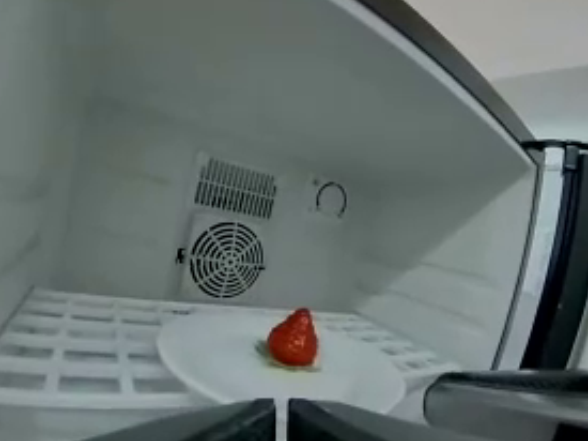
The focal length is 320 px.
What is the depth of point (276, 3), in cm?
12.1
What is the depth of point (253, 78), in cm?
19.5
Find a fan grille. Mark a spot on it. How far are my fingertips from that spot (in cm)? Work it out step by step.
Where the fingertips would meet: at (303, 394), depth ~ 11.0 cm
Fan grille: at (227, 251), depth ~ 31.8 cm
Ahead = object depth - fingertip depth = 31.8 - 11.0 = 20.8 cm
Right of the fingertips ~ -6.1 cm
Down from the fingertips ~ -4.8 cm
Straight-line distance = sqrt(ahead**2 + right**2 + down**2) = sqrt(20.8**2 + (-6.1)**2 + (-4.8)**2) = 22.2 cm
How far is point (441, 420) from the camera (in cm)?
13.1
